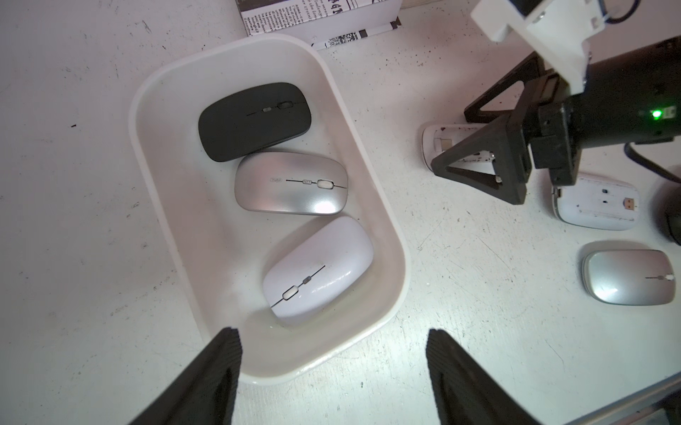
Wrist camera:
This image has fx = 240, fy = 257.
If the gripper must move toward the silver mouse located at (284, 182), should it shift right or left in this view?
left

Which way should the white storage box located at (228, 242) slide to reach the farther side edge of the photo, left or right?
right

If you pan a magnifier downward starting at the photo's top edge, which of the black mouse located at (263, 115) or the white mouse located at (317, 270) does it pass over first?
the black mouse

From the camera's point of view, which way should the gripper move to get away from the silver mouse located at (284, 182), right or left?
right

